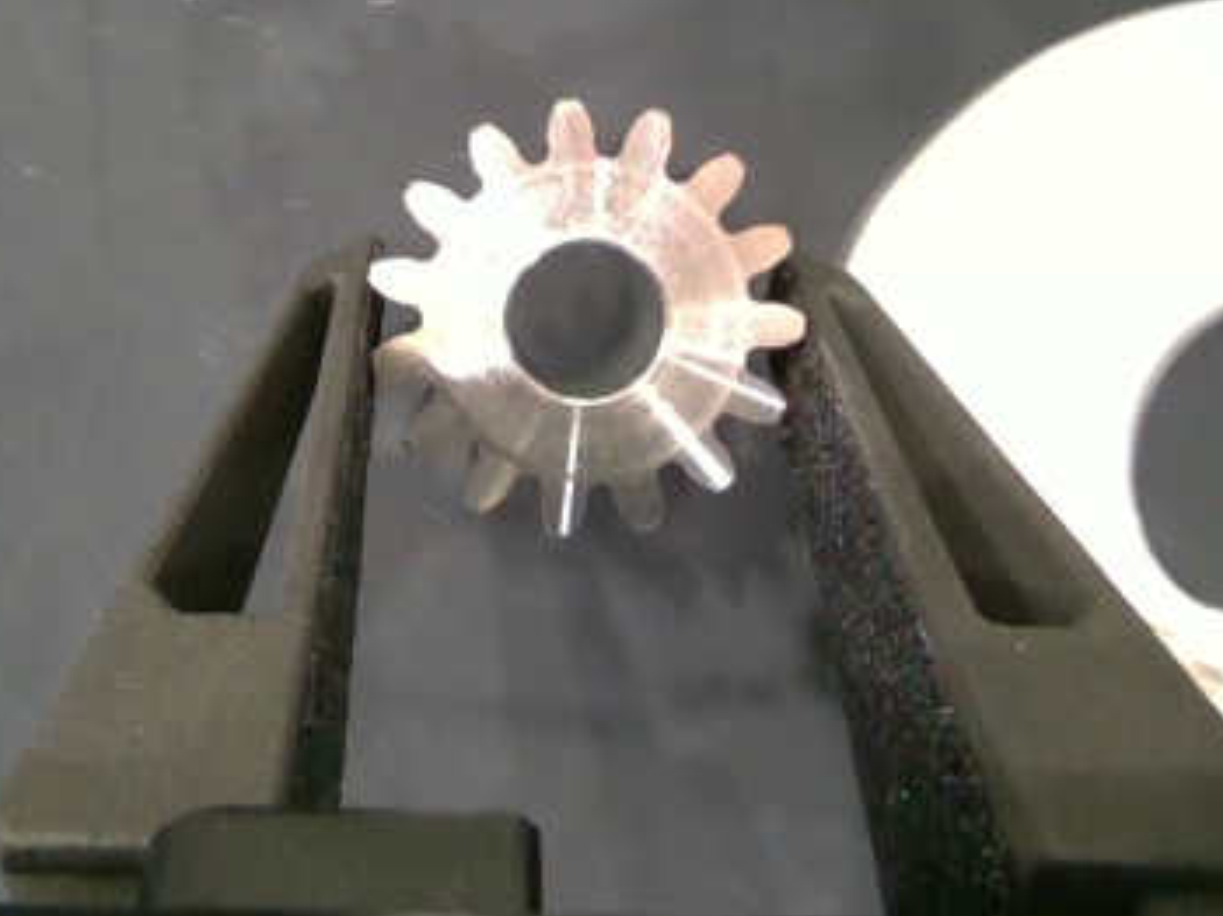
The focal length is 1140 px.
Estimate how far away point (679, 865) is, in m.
0.182
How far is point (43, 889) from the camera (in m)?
0.065
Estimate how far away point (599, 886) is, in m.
0.182
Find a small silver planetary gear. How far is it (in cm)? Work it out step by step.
Pixel: (585, 396)
Edge pixels: (570, 102), (602, 485)
Span in the image = √((602 − 570)² + (485 − 102)²) = 384 px
Actual span ≈ 3.7 cm
Depth = focal length × actual span ÷ span in the image = 1140 × 3.7 ÷ 384 = 11.0 cm
